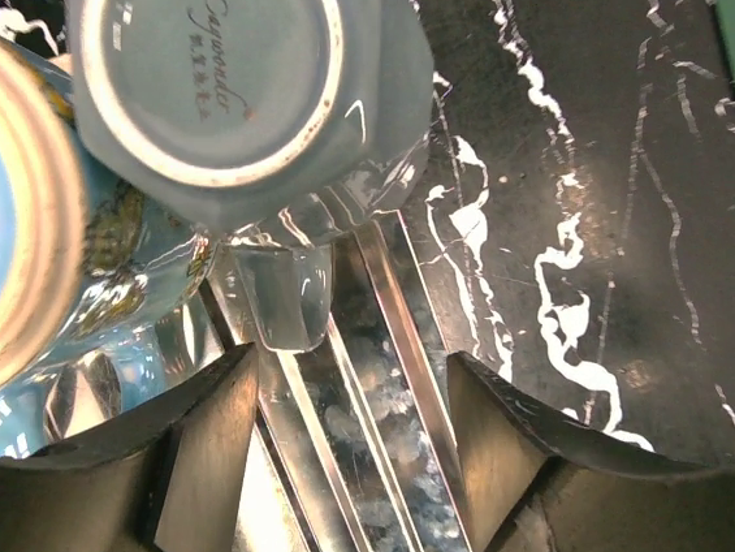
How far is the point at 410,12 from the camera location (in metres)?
0.101

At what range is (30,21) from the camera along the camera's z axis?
0.199m

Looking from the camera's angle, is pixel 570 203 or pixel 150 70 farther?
pixel 570 203

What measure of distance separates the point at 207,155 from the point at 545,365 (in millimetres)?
180

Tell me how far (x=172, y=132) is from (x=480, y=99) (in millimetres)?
151

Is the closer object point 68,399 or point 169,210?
point 169,210

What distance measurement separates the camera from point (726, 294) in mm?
223

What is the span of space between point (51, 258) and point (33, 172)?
0.054ft

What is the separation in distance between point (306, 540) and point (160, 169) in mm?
193

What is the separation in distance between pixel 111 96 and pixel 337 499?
190 millimetres

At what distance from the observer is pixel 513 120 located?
0.693ft

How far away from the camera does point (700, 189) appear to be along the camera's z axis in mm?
217

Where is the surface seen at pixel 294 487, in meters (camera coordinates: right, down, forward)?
(-0.032, 0.094, 0.221)

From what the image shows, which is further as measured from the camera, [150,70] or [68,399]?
[68,399]

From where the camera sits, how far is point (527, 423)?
8.9 cm

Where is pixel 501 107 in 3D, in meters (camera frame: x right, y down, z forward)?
(0.055, -0.069, 0.211)

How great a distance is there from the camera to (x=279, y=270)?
13.5cm

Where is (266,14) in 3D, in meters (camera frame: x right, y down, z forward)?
(-0.017, -0.044, 0.086)

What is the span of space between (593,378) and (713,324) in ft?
0.191

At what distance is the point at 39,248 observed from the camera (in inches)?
3.78

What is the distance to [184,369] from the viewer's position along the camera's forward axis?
0.214 m
